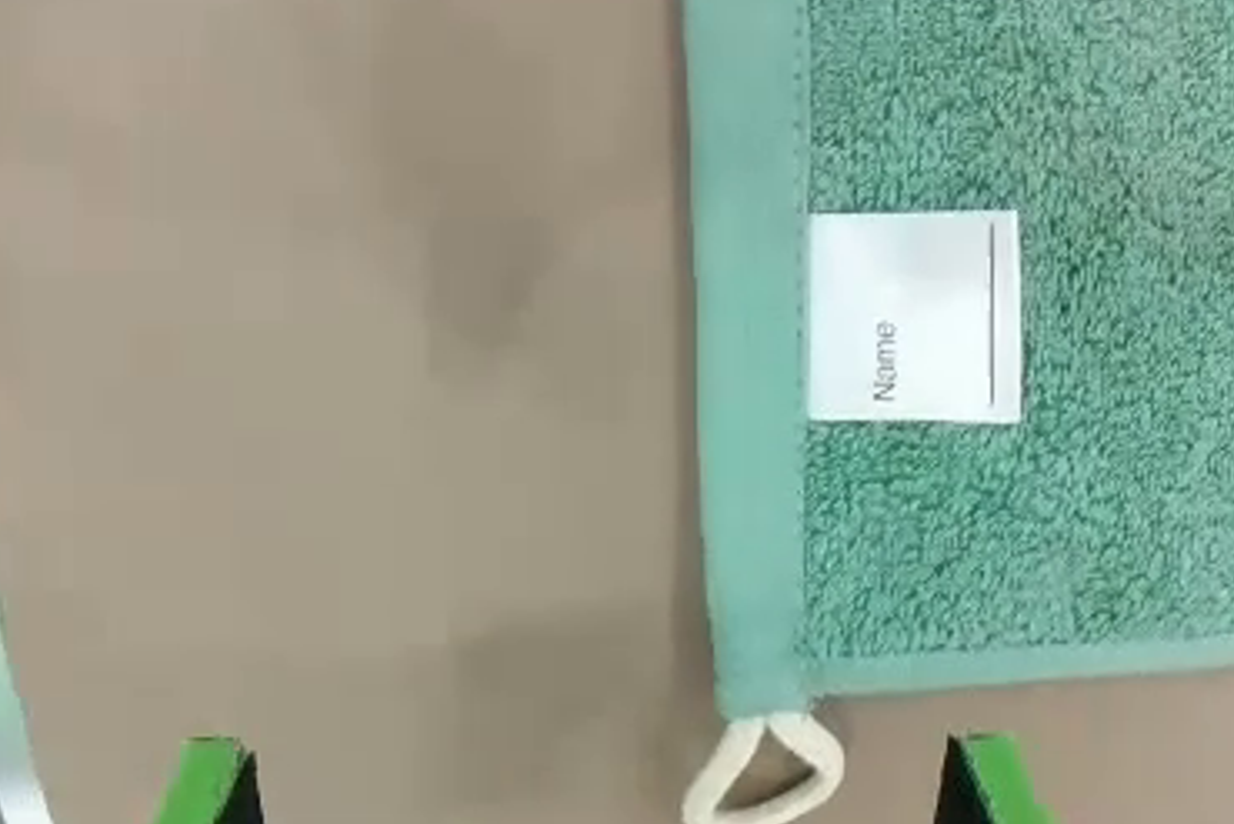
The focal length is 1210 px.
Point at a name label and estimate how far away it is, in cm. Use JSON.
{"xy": [918, 321], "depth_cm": 17.9}
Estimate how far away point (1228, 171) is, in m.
0.167
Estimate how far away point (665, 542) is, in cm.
19.4
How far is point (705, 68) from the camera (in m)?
0.169
